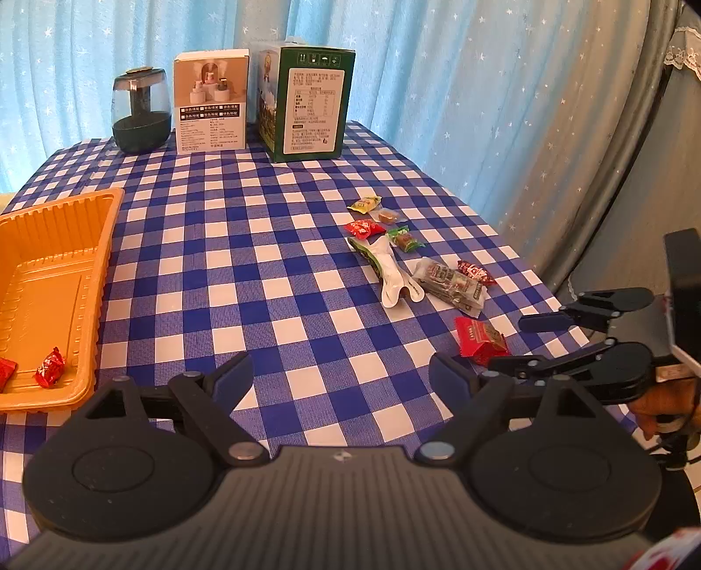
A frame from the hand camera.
What depth would a depth sensor at the camera report for the dark jar at (140, 114) in cm? 49.0 centimetres from the camera.
What is the distance between the orange tray at (94, 281) and the green box at (307, 103), measured point to point in cm? Best guess: 41.7 centimetres.
How much farther off is the green box at (307, 103) than pixel (517, 399) in cm? Around 39.8 centimetres, I think.
